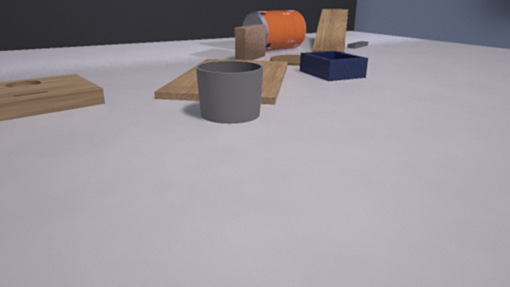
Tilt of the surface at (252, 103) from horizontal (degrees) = 86°
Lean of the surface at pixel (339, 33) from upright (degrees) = 73°
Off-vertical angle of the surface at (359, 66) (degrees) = 0°
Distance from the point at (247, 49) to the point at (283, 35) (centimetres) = 12.9 centimetres
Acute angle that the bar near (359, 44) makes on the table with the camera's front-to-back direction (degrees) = 37°
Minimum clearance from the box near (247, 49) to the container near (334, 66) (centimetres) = 10.2 centimetres
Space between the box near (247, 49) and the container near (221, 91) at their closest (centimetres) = 24.6 centimetres
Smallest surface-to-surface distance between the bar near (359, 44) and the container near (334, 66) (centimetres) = 24.1 centimetres
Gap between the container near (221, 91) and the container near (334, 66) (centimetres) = 15.8 centimetres
